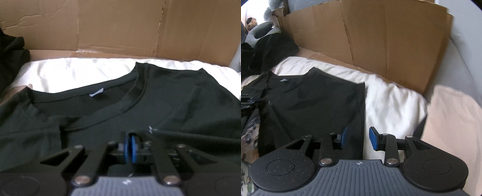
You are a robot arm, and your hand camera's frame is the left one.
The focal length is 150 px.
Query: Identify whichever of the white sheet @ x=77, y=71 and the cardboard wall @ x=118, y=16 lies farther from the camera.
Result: The cardboard wall sits farther back.
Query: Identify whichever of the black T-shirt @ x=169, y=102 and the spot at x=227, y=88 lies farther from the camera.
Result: The spot at x=227, y=88 sits farther back.
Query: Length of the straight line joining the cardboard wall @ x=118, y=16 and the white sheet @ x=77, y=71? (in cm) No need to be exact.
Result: About 17 cm apart.
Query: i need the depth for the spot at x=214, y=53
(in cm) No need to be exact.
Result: I'd say 31 cm.
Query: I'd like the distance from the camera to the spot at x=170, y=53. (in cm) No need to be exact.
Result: The camera is 35 cm from the spot at x=170, y=53.
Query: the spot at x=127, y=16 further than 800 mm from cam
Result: No
